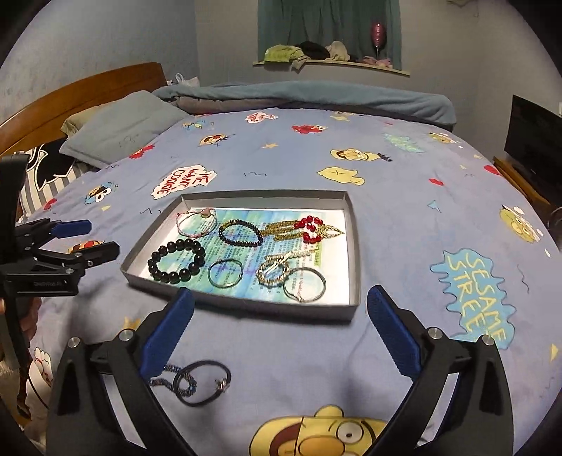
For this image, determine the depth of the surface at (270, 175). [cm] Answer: It's roughly 44.4 cm from the lens.
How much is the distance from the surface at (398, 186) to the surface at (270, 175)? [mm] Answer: I'd say 267 mm.
